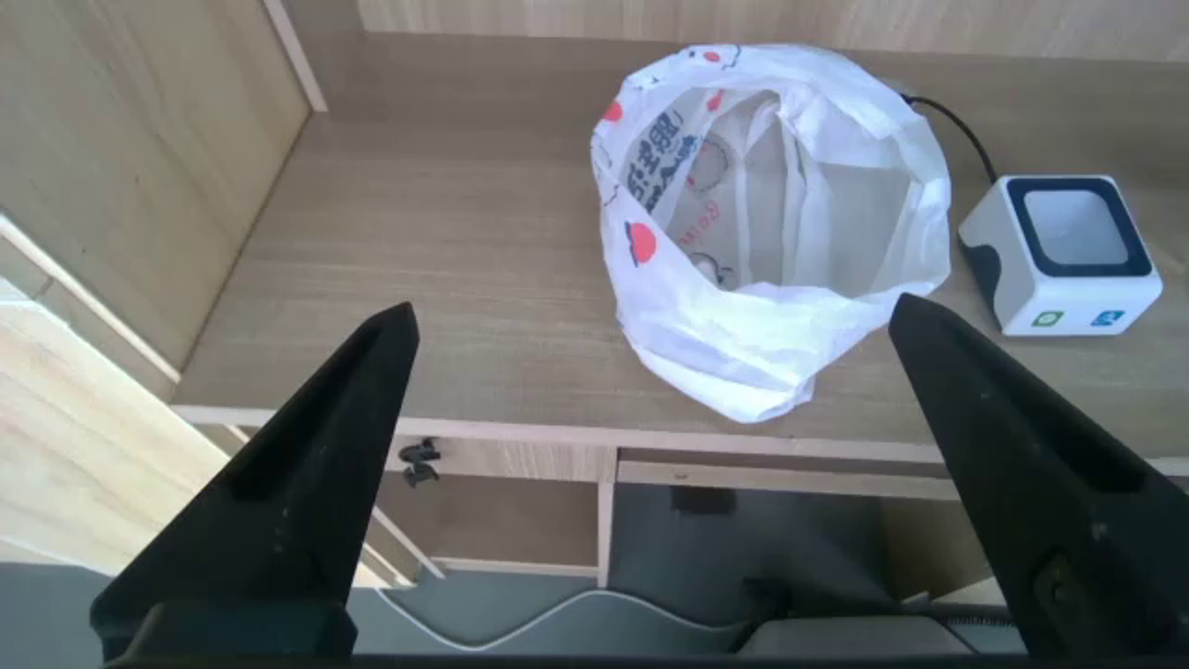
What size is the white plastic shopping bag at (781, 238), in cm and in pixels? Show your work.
Actual size ≈ 26.5 cm
Edge pixels: (637, 71), (865, 336)
Size in the image = √((865 − 637)² + (336 − 71)²) = 350 px
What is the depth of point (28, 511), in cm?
68.4
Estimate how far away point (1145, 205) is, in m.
0.55
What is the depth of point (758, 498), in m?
1.09
